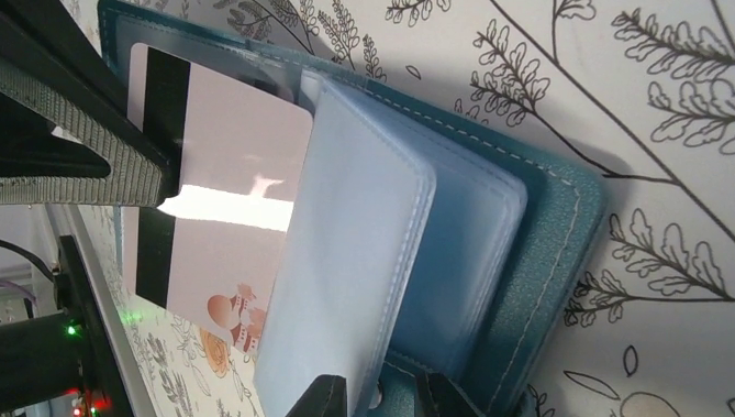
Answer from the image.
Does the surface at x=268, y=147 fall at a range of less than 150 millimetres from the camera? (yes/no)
Yes
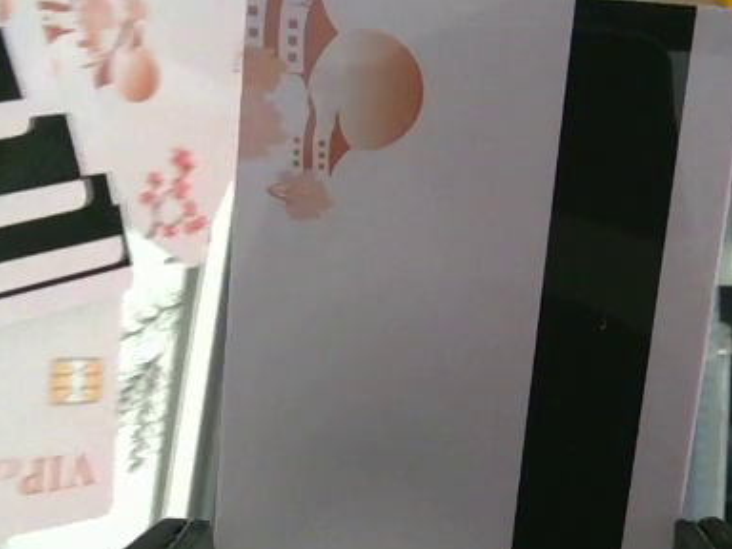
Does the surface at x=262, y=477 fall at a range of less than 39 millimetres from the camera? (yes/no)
No
